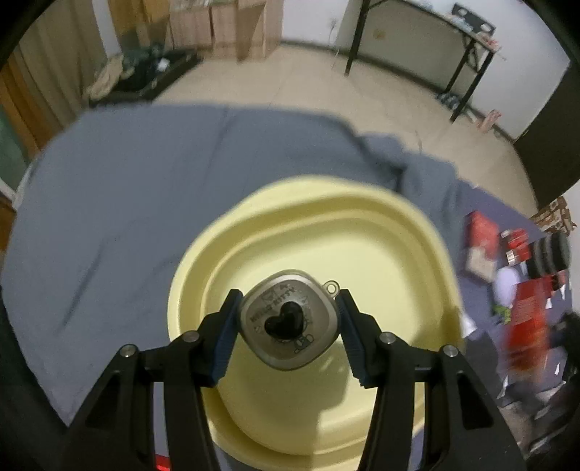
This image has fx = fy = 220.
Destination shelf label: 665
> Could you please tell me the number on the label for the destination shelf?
665
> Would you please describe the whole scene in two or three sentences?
A black two-fingered gripper holds a round metallic object above a pale yellow basin, which rests on a surface covered with grey-blue cloth. Assorted small items, some of them red, lie on the right. A light tiled floor and a dark-legged table can be seen in the background.
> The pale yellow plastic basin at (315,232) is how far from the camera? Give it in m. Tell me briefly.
0.193m from the camera.
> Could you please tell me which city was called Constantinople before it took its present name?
Istanbul
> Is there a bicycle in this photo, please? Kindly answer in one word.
No
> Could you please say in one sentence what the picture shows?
A black gripper holds a round, silvery metal object with a black knob over a pale yellow basin on a grey-blue cloth.
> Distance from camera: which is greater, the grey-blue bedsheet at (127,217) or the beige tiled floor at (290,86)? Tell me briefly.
My answer is the beige tiled floor.
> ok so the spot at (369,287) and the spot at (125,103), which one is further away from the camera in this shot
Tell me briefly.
The spot at (125,103) lies farther out.
